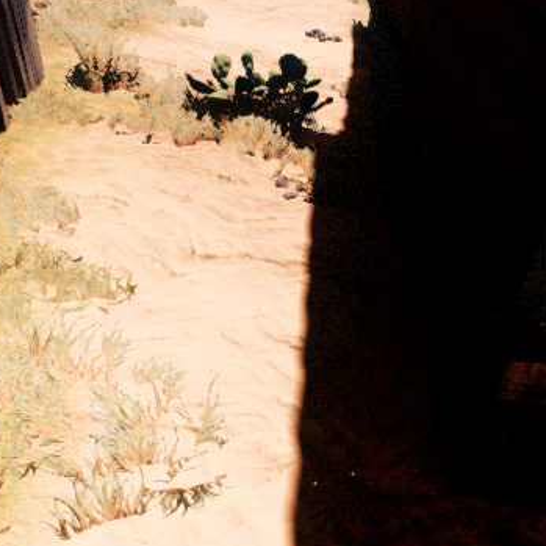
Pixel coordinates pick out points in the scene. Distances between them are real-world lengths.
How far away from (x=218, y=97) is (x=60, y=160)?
4.75 feet

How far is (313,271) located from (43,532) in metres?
1.96

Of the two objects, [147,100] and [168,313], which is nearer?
[168,313]

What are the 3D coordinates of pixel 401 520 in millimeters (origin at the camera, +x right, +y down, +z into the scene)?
(491, 952, 1756)

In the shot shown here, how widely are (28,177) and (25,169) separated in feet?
0.33

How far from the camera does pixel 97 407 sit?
2150 millimetres

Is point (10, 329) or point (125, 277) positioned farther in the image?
point (125, 277)

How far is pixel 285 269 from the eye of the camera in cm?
312

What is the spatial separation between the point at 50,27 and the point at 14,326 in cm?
483

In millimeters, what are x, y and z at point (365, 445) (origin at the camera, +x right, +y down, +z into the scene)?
(403, 751, 2052)

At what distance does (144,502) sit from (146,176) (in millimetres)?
2626

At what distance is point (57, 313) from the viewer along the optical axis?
263cm

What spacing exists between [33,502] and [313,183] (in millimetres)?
2953

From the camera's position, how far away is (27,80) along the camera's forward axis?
4.76m

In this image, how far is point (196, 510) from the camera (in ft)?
5.82

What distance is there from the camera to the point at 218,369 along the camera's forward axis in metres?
2.38

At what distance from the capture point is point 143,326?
262 centimetres

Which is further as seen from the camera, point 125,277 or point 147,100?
point 147,100

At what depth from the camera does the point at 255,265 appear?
123 inches

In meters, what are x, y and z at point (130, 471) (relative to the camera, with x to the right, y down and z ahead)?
(-0.53, 0.77, 1.92)

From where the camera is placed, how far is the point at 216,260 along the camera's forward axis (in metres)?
3.13

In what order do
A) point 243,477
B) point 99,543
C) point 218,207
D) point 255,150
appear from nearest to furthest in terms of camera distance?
point 99,543, point 243,477, point 218,207, point 255,150

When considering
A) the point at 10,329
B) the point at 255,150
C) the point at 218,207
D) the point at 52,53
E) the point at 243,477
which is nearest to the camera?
the point at 243,477
